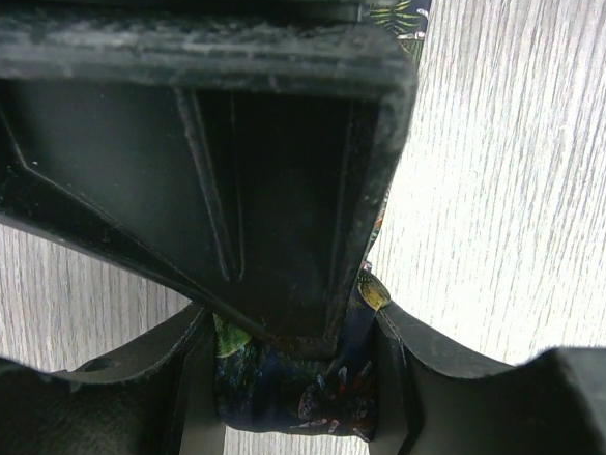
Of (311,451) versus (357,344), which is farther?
(311,451)

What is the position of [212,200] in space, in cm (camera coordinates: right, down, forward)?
(-1.5, -0.4, 6.8)

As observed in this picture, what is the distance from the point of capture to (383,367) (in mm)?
92

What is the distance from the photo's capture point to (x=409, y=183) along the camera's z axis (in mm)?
146

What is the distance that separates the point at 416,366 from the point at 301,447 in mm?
120

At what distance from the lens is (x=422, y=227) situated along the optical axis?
0.149 meters

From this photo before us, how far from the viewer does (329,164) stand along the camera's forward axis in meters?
0.061

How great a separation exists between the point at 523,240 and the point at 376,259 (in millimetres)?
56

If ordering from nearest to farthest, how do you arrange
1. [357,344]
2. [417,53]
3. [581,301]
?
[357,344] → [417,53] → [581,301]

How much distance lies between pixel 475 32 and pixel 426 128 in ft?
0.114

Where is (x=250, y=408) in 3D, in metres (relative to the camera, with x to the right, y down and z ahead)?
(-0.014, 0.046, 0.103)

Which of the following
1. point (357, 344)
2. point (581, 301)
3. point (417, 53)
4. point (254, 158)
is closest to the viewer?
point (254, 158)

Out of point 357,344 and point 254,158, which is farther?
point 357,344

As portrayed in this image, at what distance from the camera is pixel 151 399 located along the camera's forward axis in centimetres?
6.1

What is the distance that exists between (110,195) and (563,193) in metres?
0.152

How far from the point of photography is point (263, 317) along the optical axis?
0.296ft

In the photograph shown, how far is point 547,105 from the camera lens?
14.2 centimetres

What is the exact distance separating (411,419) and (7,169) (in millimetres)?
79

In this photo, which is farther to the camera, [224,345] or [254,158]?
[224,345]

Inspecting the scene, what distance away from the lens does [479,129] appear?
143 mm

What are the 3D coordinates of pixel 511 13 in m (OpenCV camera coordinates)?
(0.070, -0.071, 0.136)

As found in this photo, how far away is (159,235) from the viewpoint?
7.6cm

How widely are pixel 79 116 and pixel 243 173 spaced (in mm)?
25
